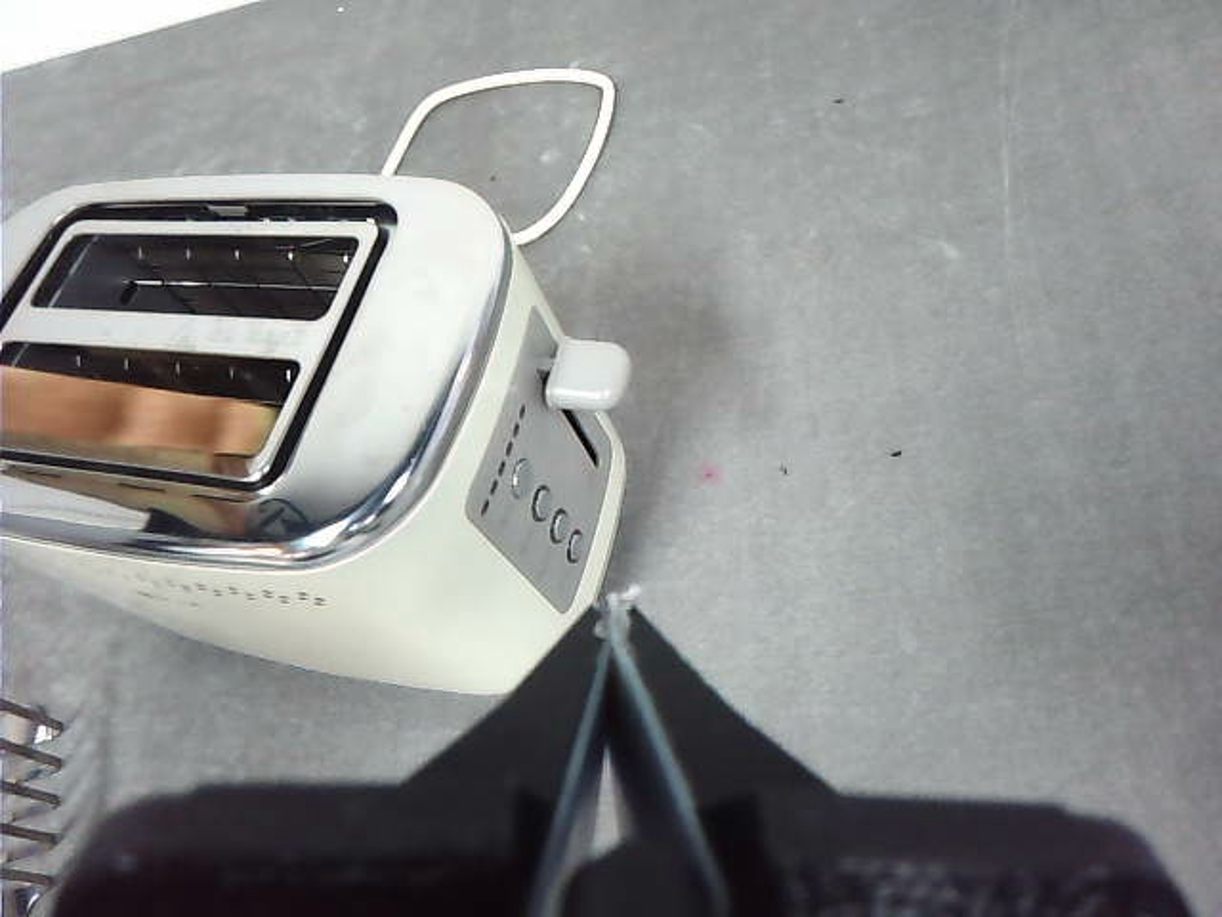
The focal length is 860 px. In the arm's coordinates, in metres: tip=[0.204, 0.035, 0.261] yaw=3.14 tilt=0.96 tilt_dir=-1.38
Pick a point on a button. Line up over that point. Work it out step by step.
Button: at (541, 505)
Going straight down, the gripper lands at: (787, 852)
Gap right in the image ≈ -0.070 m
Gap up in the image ≈ 0.105 m
Image right, in the arm's axes = (cos(yaw), sin(yaw)) = (cos(3.14), sin(3.14)) = (-1.000, 0.002)
Image up, in the arm's axes = (-sin(yaw), cos(yaw)) = (-0.002, -1.000)
Move = gap right * image right + gap up * image up = -0.070 * (-1.000, 0.002) + 0.105 * (-0.002, -1.000) = (0.070, -0.105) m
Goal = tip + move = (0.204, 0.035) + (0.070, -0.105) = (0.274, -0.070) m
Length of the move = sqrt(0.070^2 + (-0.105)^2) = 0.126 m
Lined up before moving (within 0.02 m)? 0.126 >= 0.02, so no
